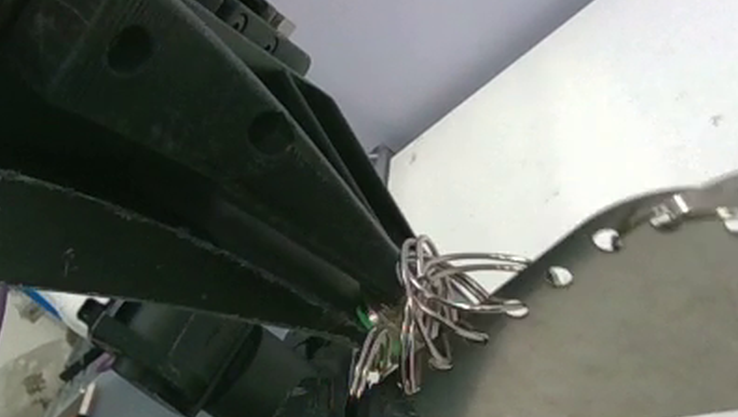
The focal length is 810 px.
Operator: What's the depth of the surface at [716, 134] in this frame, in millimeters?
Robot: 403 mm.
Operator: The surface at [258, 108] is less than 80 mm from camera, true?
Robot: No.
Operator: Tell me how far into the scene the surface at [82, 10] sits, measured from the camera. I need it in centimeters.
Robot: 11.4 cm.
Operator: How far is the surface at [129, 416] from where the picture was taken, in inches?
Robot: 29.5 in.
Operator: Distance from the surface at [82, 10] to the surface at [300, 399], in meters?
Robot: 0.064 m.
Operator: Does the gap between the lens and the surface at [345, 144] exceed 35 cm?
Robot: No.
